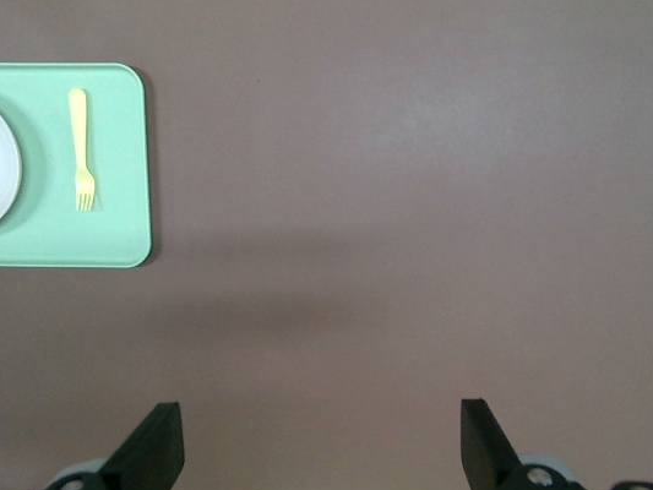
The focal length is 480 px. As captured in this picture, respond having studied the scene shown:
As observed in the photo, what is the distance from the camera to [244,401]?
26.87 inches

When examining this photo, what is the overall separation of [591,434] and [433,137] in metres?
0.47

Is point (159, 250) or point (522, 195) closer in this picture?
point (522, 195)

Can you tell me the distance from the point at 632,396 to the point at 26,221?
867mm

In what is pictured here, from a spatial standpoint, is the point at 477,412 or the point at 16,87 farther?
the point at 16,87

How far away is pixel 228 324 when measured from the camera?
0.67 metres

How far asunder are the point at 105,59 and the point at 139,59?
0.04 m

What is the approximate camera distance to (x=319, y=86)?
0.60m

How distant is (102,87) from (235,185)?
0.21 meters

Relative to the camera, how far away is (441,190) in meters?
0.61

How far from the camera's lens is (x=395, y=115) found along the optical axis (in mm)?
601

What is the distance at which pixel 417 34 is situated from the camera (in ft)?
1.91

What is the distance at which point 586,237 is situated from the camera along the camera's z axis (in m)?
0.60

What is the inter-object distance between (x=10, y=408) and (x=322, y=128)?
0.60 m

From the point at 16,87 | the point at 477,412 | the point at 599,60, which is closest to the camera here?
the point at 477,412

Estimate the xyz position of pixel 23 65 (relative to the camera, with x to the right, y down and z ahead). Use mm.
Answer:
(-390, -233, 626)

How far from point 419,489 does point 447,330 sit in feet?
0.80

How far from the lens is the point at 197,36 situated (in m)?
0.61

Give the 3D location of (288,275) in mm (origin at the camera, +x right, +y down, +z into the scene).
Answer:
(-50, 40, 647)

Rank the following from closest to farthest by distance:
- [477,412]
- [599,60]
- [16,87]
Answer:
[477,412] < [599,60] < [16,87]

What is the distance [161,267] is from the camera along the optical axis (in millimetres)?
660

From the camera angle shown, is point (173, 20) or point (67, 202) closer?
point (173, 20)

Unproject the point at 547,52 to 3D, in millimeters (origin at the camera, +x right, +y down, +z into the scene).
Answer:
(277, -243, 573)
